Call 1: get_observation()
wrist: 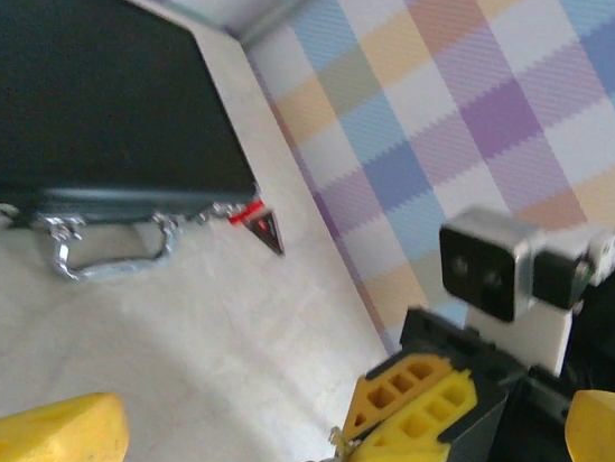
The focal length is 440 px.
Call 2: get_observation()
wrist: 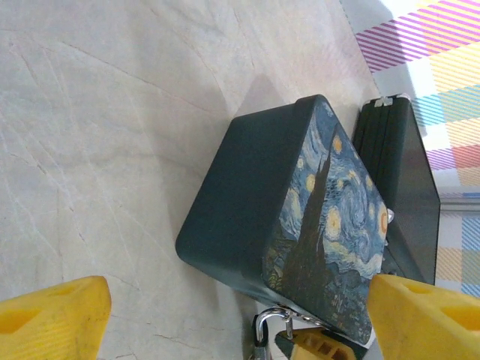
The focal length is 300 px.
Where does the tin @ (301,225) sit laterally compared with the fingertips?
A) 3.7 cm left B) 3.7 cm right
B
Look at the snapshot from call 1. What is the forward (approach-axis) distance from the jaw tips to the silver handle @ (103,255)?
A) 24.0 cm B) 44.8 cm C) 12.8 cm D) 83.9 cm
A
